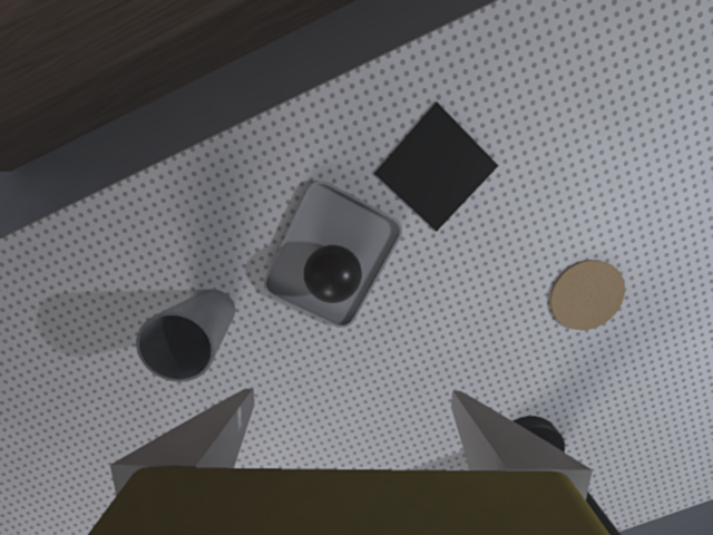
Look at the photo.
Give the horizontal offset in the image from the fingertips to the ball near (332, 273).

About 2.3 centimeters to the left.

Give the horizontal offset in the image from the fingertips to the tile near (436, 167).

About 9.2 centimeters to the right.

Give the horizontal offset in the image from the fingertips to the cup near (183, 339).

About 19.4 centimeters to the left.

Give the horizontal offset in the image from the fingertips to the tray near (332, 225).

About 2.6 centimeters to the left.

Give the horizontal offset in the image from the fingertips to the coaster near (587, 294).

About 29.3 centimeters to the right.

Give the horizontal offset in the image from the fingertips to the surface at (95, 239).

About 30.4 centimeters to the left.

